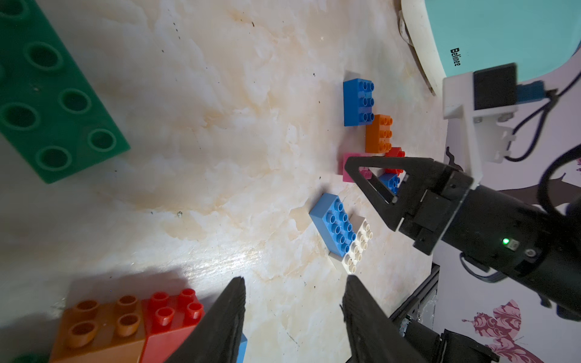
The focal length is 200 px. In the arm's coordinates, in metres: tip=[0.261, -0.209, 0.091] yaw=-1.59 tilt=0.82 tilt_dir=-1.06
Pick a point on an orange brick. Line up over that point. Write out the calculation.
Orange brick: at (378, 132)
Spot straight below the gripper: (222, 240)
Gap right in the picture ≈ 0.205 m
Gap up in the picture ≈ 0.085 m
Picture right, in the arm's axes = (cos(yaw), sin(yaw)) = (cos(-1.59), sin(-1.59)) = (-0.019, -1.000)
Picture up, in the arm's axes = (-sin(yaw), cos(yaw)) = (1.000, -0.019)
Move = gap right × picture right + gap up × picture up = 0.205 × (-0.019, -1.000) + 0.085 × (1.000, -0.019) = (0.081, -0.207) m
Goal = tip + move = (0.261, -0.209) + (0.081, -0.207) = (0.342, -0.416) m
Length of the move = √(0.081² + (-0.207)²) = 0.222 m
Lined up before the move (within 0.02 m)? 0.222 ≥ 0.02, so no
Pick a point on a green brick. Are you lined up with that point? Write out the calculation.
Green brick: at (57, 124)
Spot straight below the gripper: (222, 240)
Gap right in the picture ≈ -0.074 m
Gap up in the picture ≈ 0.071 m
Picture right, in the arm's axes = (cos(yaw), sin(yaw)) = (cos(-1.59), sin(-1.59)) = (-0.019, -1.000)
Picture up, in the arm's axes = (-sin(yaw), cos(yaw)) = (1.000, -0.019)
Move = gap right × picture right + gap up × picture up = -0.074 × (-0.019, -1.000) + 0.071 × (1.000, -0.019) = (0.072, 0.073) m
Goal = tip + move = (0.261, -0.209) + (0.072, 0.073) = (0.333, -0.136) m
Length of the move = √(0.072² + 0.073²) = 0.103 m
Lined up (within 0.02 m)? 0.103 ≥ 0.02, so no
